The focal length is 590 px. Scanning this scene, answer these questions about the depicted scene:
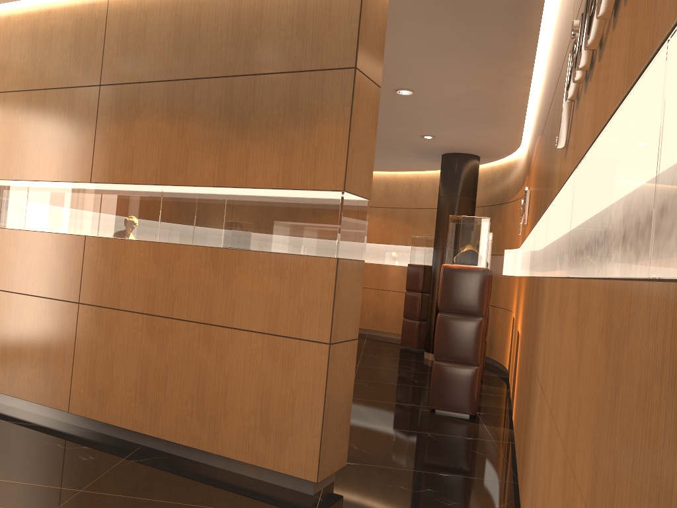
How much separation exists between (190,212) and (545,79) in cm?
314

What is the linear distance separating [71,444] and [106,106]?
246 centimetres

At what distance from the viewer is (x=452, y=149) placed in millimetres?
9088

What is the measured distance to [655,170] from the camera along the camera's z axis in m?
0.98

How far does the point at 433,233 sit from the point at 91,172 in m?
7.67

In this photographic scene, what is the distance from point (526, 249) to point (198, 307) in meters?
3.48

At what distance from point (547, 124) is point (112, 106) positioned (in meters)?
3.18

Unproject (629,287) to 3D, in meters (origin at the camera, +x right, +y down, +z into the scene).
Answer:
(0.53, 0.06, 1.08)

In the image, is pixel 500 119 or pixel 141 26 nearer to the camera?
pixel 141 26

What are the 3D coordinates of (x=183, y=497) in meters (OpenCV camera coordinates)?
(-0.89, 1.40, 3.37)

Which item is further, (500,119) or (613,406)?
(500,119)

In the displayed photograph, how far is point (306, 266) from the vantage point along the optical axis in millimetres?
3599

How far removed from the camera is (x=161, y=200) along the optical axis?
415 centimetres

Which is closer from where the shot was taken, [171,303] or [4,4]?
[171,303]

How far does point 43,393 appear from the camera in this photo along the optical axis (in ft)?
15.0

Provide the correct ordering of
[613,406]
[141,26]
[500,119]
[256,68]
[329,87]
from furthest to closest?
[500,119] > [141,26] > [256,68] > [329,87] > [613,406]

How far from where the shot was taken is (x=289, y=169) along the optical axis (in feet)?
12.1

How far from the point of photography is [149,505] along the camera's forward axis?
10.6 feet

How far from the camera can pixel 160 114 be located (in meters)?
4.18

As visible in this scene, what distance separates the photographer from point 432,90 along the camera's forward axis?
20.2 feet

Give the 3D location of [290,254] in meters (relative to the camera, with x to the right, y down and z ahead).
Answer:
(-0.30, 0.00, 3.66)

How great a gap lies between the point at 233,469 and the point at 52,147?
9.46ft

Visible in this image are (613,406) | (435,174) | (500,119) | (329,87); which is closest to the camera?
(613,406)
